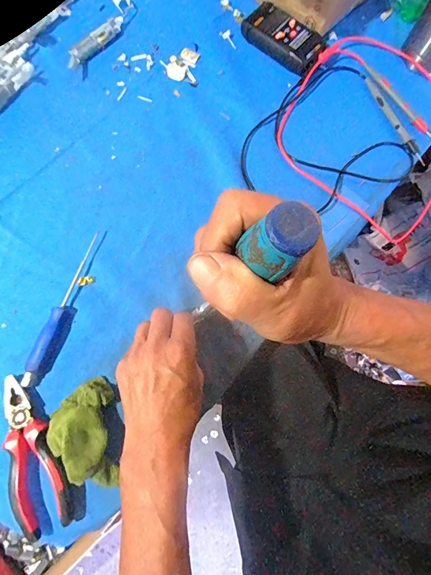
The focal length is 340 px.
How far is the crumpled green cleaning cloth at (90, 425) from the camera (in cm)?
35.2
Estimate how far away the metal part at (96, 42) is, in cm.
48.1
